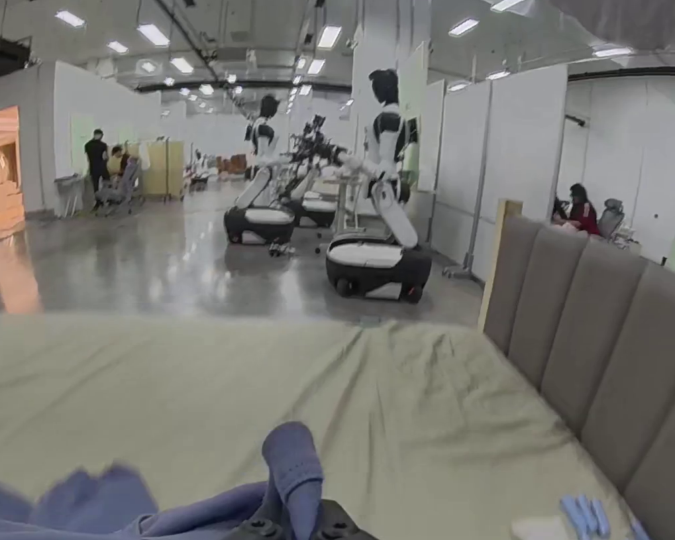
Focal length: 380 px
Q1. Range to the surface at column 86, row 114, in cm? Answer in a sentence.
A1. The range from the camera to the surface at column 86, row 114 is 628 cm.

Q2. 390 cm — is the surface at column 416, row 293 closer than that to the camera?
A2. Yes.

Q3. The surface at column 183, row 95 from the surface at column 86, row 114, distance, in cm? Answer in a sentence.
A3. Measured in 3D, the distance from the surface at column 183, row 95 to the surface at column 86, row 114 is 207 cm.

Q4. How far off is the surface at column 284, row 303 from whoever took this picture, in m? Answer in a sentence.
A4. The camera sees the surface at column 284, row 303 at a depth of 2.41 m.

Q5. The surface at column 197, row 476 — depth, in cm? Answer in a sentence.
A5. Relative to the camera, the surface at column 197, row 476 sits at a depth of 43 cm.

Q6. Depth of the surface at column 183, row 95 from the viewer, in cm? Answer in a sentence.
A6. The camera sees the surface at column 183, row 95 at a depth of 721 cm.

